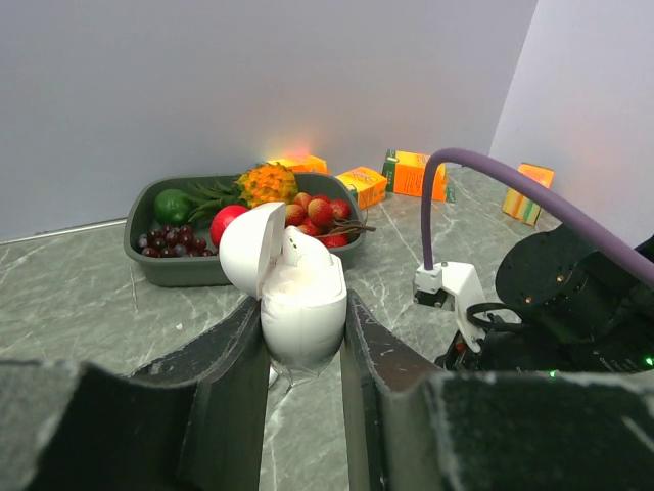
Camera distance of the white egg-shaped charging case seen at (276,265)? approx. 13.0 centimetres
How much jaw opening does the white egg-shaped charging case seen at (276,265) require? approx. 4.8 centimetres
